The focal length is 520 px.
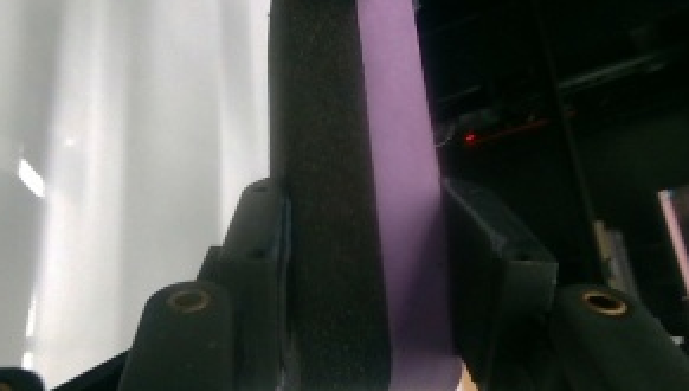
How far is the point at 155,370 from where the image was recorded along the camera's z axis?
6.1 cm

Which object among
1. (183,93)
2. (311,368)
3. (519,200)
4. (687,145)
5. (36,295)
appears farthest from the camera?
(687,145)

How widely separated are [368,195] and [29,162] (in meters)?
0.12

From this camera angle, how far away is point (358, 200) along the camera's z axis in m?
0.10

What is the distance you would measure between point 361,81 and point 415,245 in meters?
0.04

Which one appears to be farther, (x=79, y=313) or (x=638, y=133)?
(x=638, y=133)

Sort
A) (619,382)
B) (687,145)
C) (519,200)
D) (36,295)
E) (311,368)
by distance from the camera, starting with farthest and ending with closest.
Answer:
1. (687,145)
2. (519,200)
3. (36,295)
4. (311,368)
5. (619,382)

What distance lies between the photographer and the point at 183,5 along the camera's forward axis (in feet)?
0.83

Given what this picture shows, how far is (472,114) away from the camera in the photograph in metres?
2.07

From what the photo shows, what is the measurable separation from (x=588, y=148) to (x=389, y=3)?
2612 millimetres

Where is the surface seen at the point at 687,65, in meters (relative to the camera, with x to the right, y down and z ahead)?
(1.428, -0.542, 2.212)

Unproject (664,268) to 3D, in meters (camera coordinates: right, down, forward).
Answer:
(1.360, 0.314, 2.238)

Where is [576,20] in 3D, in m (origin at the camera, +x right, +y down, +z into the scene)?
(0.902, -0.683, 2.058)

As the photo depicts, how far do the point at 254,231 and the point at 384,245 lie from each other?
0.084 ft

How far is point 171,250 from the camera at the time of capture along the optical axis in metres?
0.20

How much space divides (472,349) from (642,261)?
2547mm

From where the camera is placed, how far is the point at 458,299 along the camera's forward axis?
0.306ft

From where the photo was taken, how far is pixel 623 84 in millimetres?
2336

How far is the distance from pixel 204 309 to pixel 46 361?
0.11 metres

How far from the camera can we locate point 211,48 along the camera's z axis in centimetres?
26.3

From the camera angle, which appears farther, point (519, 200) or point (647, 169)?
point (647, 169)

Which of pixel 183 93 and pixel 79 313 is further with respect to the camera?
pixel 183 93

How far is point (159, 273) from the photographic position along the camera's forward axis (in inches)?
7.64
